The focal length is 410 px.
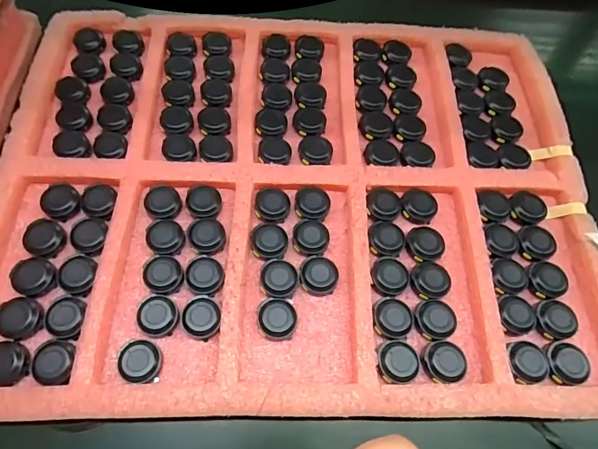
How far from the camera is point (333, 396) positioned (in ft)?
0.92

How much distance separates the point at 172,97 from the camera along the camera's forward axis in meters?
0.38

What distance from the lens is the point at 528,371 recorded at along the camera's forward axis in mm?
300

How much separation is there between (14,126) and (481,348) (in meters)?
0.42

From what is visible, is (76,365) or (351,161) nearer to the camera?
(76,365)

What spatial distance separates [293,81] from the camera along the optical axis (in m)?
0.40

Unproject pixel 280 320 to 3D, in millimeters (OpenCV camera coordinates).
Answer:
(-14, 70, 300)

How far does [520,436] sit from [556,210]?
0.19 m

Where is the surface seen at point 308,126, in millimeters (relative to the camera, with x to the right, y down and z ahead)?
(8, -91, 379)

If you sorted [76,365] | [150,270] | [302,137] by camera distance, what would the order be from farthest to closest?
[302,137], [150,270], [76,365]

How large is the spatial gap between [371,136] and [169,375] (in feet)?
0.87

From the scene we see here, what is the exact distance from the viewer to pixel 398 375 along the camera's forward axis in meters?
0.29

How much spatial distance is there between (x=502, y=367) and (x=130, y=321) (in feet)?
0.89

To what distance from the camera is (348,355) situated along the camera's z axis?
306 millimetres

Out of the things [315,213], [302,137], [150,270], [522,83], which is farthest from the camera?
[522,83]

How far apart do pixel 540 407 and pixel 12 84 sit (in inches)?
19.71

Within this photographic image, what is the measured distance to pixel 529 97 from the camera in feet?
1.39

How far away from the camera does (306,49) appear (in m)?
0.42

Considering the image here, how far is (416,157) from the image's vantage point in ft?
1.23

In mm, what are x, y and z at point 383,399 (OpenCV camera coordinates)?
(57, 118, 282)

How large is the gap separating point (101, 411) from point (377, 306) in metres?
0.20
